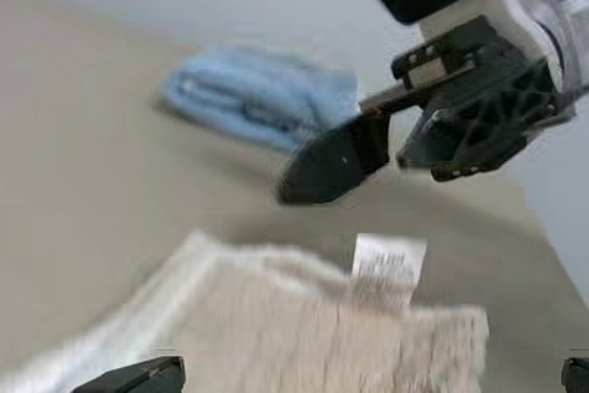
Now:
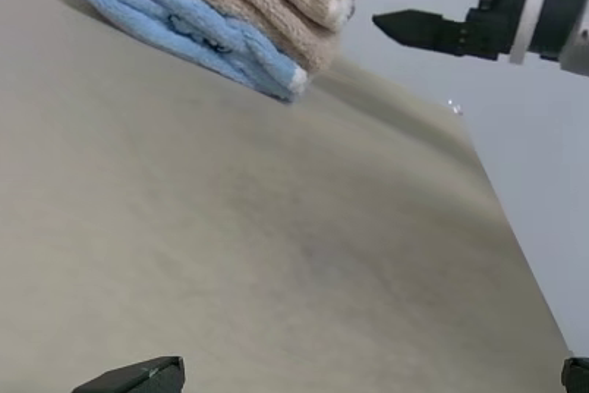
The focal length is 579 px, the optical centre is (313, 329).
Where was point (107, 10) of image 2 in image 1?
[192, 112]
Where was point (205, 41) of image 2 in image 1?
[275, 120]
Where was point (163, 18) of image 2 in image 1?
[239, 108]
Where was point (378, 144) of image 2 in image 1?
[430, 194]
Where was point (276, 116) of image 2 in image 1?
hidden
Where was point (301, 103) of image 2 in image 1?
hidden
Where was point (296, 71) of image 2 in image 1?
hidden
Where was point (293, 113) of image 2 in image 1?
hidden
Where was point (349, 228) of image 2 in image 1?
hidden
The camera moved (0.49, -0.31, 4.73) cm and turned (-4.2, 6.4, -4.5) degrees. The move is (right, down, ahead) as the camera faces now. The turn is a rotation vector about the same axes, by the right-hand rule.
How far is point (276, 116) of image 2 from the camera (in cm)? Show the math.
In image 1: hidden, so can't triangulate
Depth by eye ≈ 37.0 cm
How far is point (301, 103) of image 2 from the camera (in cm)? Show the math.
In image 1: hidden, so can't triangulate
Depth by eye ≈ 41.1 cm
